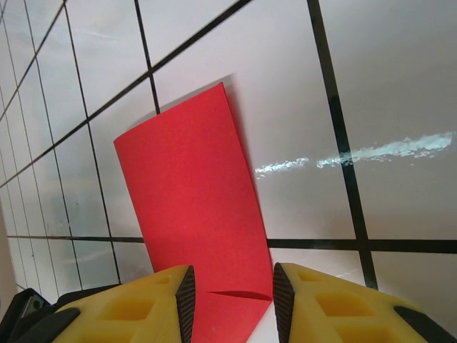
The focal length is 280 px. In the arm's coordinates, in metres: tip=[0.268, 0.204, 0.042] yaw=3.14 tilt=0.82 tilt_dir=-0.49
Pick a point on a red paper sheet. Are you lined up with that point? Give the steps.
Red paper sheet: pixel (183, 162)
Going straight down, the gripper lands at: (286, 251)
Error right in the image ≈ -0.061 m
Error up in the image ≈ 0.035 m
Image right, in the arm's axes = (cos(yaw), sin(yaw)) = (cos(3.14), sin(3.14)) = (-1.000, 0.002)
Image up, in the arm's axes = (-sin(yaw), cos(yaw)) = (-0.002, -1.000)
Move = error right * image right + error up * image up = -0.061 * (-1.000, 0.002) + 0.035 * (-0.002, -1.000) = (0.061, -0.035) m
New position = tip + move = (0.268, 0.204) + (0.061, -0.035) = (0.329, 0.169) m
Distance to move = sqrt(0.061^2 + (-0.035)^2) = 0.070 m
Lined up (within 0.02 m)? 0.070 >= 0.02, so no
